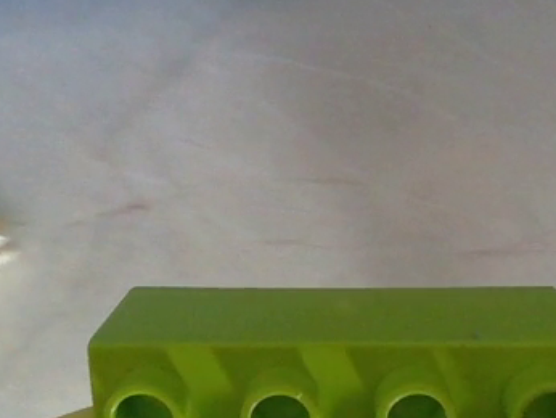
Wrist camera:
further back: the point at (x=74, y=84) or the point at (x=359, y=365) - the point at (x=74, y=84)
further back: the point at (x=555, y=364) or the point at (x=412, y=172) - the point at (x=412, y=172)
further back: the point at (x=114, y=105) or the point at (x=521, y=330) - the point at (x=114, y=105)
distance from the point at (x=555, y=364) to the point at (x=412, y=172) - 96 millimetres
